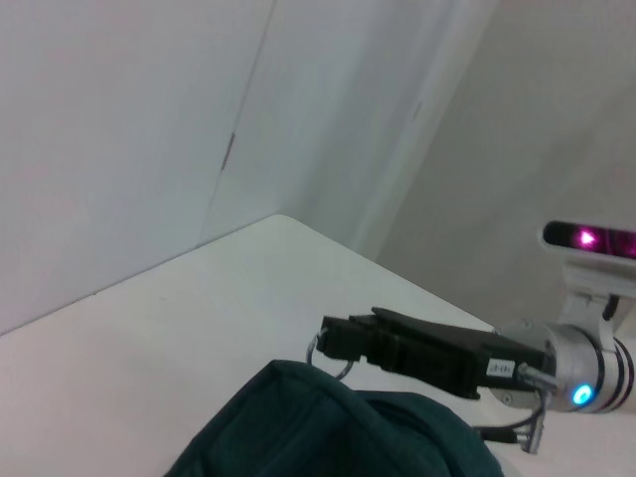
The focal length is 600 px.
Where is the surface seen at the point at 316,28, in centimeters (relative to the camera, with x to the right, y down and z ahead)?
(0.5, -23.6, 67.3)

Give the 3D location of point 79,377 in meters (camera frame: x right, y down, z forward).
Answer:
(-0.184, 0.108, 0.484)

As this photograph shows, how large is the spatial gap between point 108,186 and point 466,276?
4.182 ft

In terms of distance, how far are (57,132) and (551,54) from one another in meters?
1.298

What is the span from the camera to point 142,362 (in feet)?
1.719

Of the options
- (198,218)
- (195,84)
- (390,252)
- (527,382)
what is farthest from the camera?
(390,252)

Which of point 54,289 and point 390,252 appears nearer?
point 54,289

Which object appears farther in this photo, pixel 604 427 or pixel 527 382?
pixel 604 427

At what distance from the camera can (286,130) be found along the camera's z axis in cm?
74.7

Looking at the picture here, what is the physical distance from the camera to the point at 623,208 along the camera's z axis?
4.898 feet

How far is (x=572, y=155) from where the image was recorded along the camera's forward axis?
1476 millimetres

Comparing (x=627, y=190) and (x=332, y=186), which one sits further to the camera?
(x=627, y=190)

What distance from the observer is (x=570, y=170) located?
1485 millimetres

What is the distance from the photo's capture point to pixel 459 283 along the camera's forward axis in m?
1.640

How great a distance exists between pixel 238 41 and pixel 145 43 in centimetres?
12.5

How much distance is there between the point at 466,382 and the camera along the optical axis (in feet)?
1.130

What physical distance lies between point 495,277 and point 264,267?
3.327 ft

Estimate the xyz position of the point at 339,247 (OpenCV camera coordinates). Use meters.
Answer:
(0.040, 0.009, 0.878)

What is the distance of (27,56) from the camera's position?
14.33 inches

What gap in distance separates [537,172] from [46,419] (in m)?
1.329

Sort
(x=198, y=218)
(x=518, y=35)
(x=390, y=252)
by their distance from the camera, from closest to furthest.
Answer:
(x=198, y=218) → (x=518, y=35) → (x=390, y=252)

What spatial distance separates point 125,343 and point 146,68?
0.237 meters

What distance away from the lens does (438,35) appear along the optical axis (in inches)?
43.57
